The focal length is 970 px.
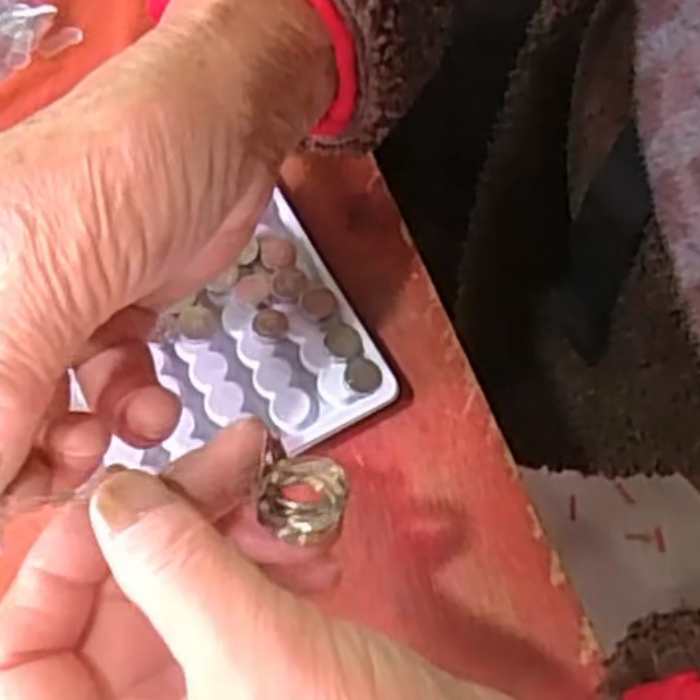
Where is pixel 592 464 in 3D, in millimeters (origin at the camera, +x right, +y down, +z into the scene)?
(103, 47, 407)

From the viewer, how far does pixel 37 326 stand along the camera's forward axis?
205 millimetres

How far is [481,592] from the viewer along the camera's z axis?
0.912 ft

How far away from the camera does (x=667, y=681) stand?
23.6 centimetres

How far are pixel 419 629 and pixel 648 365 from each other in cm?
16.4

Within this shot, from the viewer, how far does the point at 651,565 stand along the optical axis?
0.787 m

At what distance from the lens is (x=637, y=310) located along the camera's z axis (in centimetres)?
37.2

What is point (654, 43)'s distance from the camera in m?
0.265

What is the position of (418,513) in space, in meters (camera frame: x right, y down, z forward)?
(0.021, 0.047, 0.288)

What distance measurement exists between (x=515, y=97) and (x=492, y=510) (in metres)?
0.217

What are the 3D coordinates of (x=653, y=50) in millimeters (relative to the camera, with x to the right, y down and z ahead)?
(88, -87, 266)

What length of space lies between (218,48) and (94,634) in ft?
0.439

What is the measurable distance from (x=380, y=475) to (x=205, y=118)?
12.3cm

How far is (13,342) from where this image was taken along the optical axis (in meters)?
0.203

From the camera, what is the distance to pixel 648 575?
787 millimetres

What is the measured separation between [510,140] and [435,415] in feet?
0.594

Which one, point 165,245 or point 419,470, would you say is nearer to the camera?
point 165,245

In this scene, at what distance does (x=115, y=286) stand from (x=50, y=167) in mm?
30

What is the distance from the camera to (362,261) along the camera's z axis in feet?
1.061
